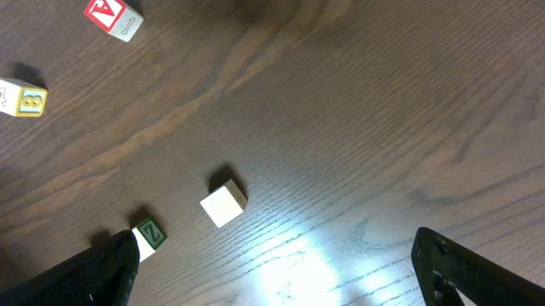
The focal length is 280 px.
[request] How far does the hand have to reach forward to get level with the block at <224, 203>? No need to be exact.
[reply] about 14 cm
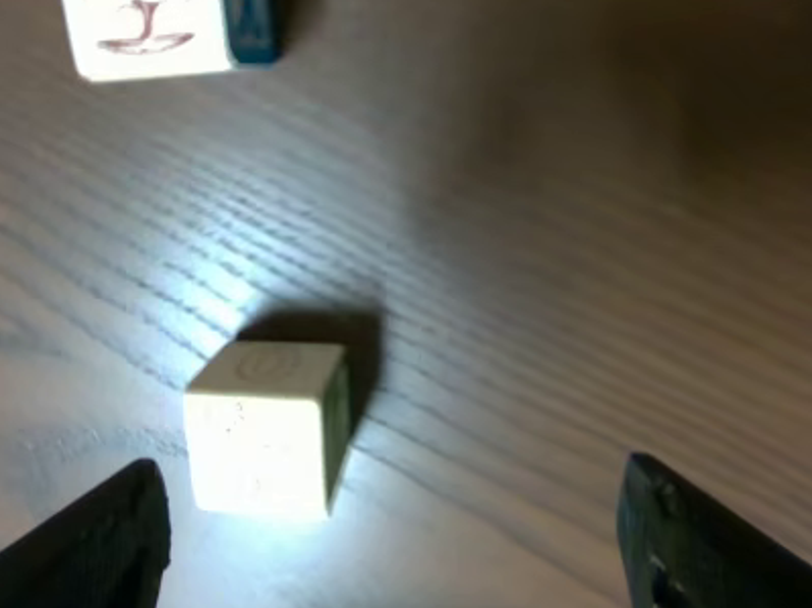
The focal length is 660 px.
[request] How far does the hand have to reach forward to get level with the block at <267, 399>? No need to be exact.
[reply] about 4 cm
